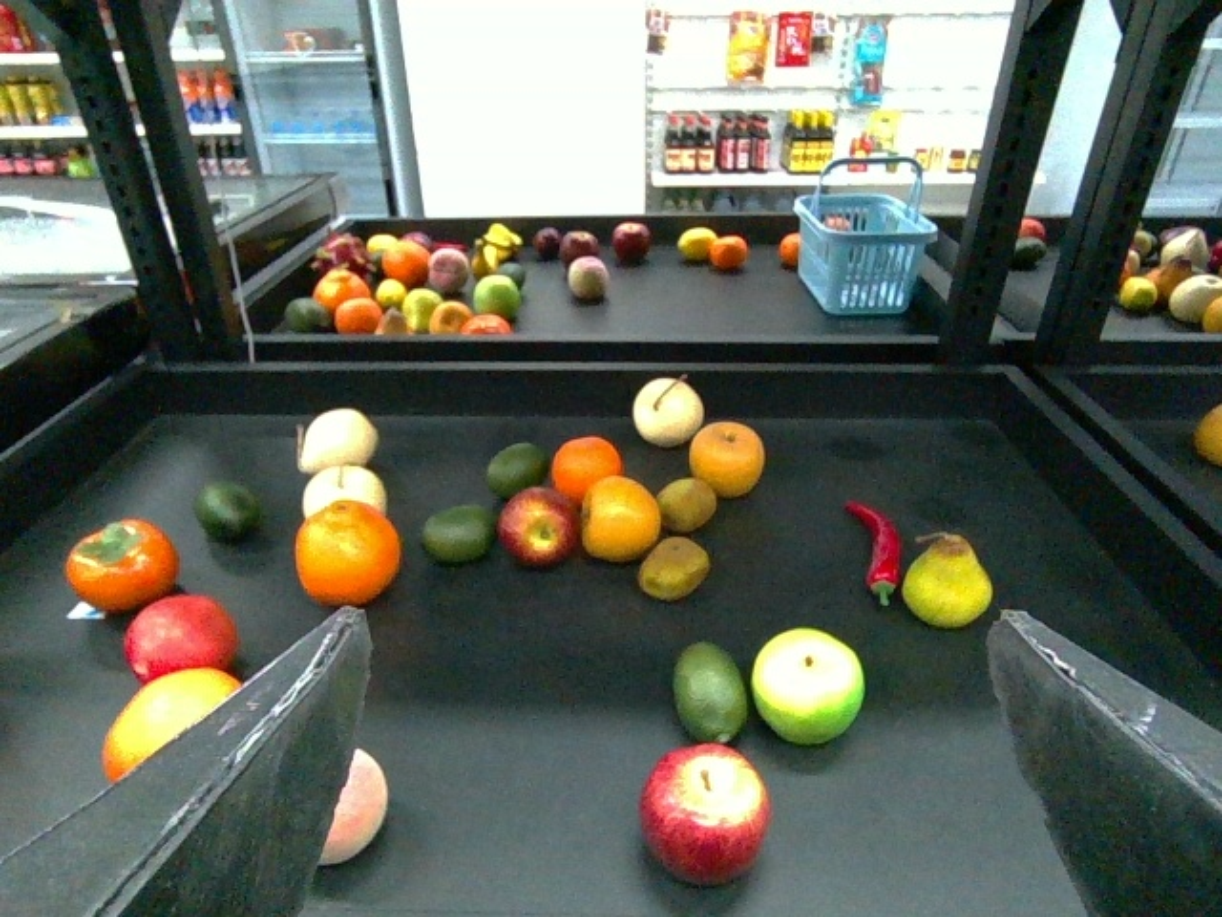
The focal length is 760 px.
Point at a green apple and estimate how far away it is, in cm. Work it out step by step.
Location: (808, 686)
Edges: (765, 643), (849, 727)
Apparent size = sqrt((849 - 765)^2 + (727 - 643)^2) = 119 px
Actual size ≈ 8.6 cm
Distance from the camera = focal length * actual size / apparent size = 760 * 8.6 / 119 = 54.9 cm
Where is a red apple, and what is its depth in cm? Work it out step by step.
Location: (707, 809)
Edges: (640, 814), (770, 814)
Apparent size = 770 - 640 = 130 px
Actual size ≈ 8.2 cm
Distance from the camera = focal length * actual size / apparent size = 760 * 8.2 / 130 = 47.9 cm
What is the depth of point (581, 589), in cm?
74.4
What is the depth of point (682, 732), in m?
0.595
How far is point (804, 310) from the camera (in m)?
1.452
